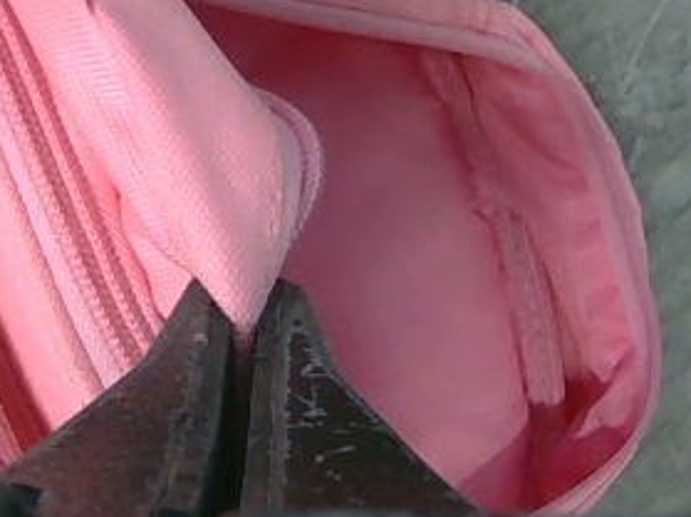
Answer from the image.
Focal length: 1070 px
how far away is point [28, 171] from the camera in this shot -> Roughly 16.1 cm
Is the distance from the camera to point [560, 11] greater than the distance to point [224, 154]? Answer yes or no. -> Yes
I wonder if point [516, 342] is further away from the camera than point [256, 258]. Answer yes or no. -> Yes
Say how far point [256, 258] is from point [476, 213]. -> Roughly 23.2 cm
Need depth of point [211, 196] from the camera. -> Roughly 14.0 cm
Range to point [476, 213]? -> Roughly 35.8 cm
